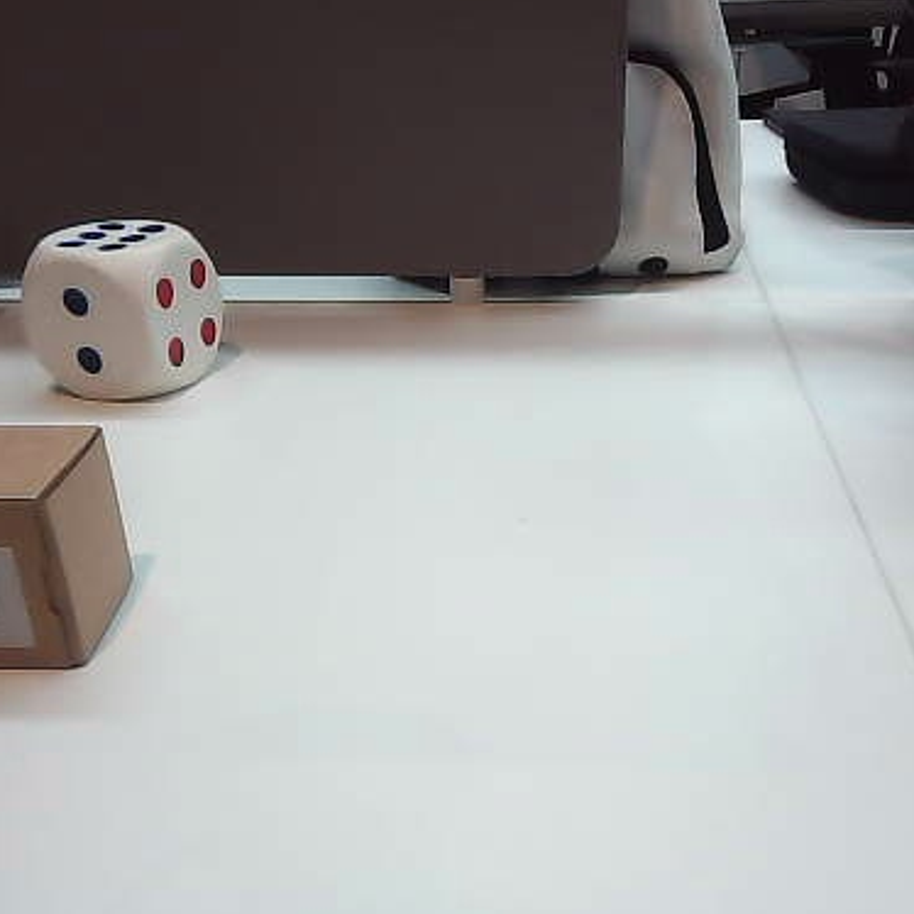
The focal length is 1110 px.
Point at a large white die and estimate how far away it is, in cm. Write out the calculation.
Location: (120, 294)
Edges: (23, 309), (221, 309)
Apparent size = 221 - 23 = 198 px
True size ~ 10.6 cm
Depth = focal length * true size / apparent size = 1110 * 10.6 / 198 = 59.4 cm
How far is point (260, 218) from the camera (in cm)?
73.2
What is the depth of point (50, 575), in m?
0.38
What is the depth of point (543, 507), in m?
0.49
